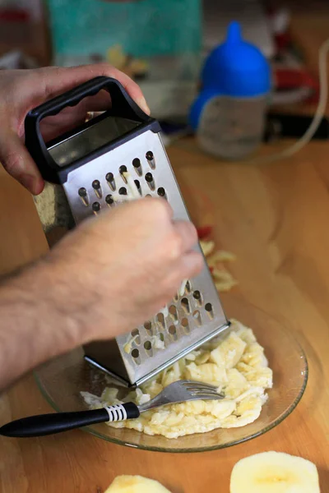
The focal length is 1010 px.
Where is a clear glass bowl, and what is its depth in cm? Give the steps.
Location: (272, 412)
Endpoints: (50, 403), (307, 373)
Size in the image = √((307 - 50)² + (403 - 373)²) = 259 px
Physical size ≈ 20.2 cm
Depth = focal length · physical size / size in the image = 1010 · 20.2 / 259 = 78.8 cm
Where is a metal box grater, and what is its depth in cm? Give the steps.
Location: (109, 186)
Endpoints: (75, 89), (171, 363)
Size in the image = √((171 - 75)² + (363 - 89)²) = 290 px
Physical size ≈ 21.7 cm
Depth = focal length · physical size / size in the image = 1010 · 21.7 / 290 = 75.6 cm
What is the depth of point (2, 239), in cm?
101.5
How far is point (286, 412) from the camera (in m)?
0.756
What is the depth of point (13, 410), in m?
0.791
